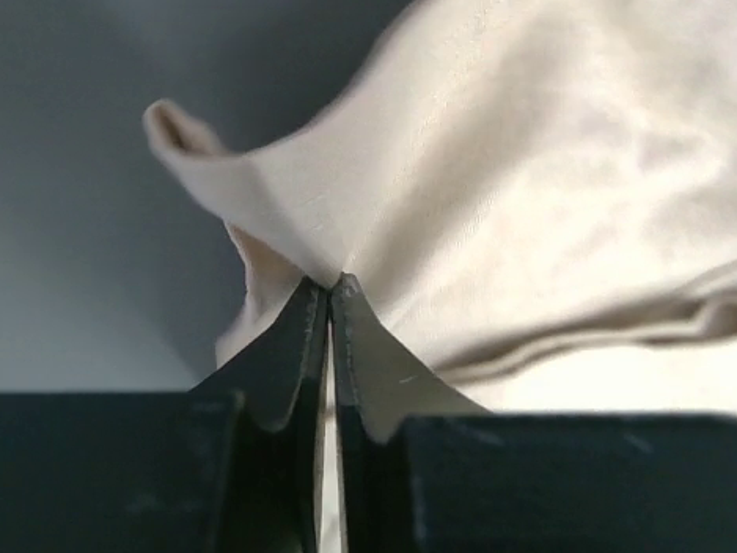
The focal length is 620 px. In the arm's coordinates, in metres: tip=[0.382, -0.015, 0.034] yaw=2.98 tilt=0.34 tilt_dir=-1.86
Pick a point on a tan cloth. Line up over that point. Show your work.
Tan cloth: at (563, 172)
Going straight down, the gripper lands at: (327, 263)
Error right in the picture ≈ 0.061 m
Error up in the picture ≈ 0.021 m
Picture right, in the arm's axes = (cos(yaw), sin(yaw)) = (cos(2.98), sin(2.98)) = (-0.987, 0.161)
Picture up, in the arm's axes = (-sin(yaw), cos(yaw)) = (-0.161, -0.987)
Move = error right × picture right + error up × picture up = 0.061 × (-0.987, 0.161) + 0.021 × (-0.161, -0.987) = (-0.064, -0.011) m
New position = tip + move = (0.382, -0.015) + (-0.064, -0.011) = (0.318, -0.026) m
Distance to move = √((-0.064)² + (-0.011)²) = 0.065 m
Lined up before the move (within 0.02 m)? 0.065 ≥ 0.02, so no
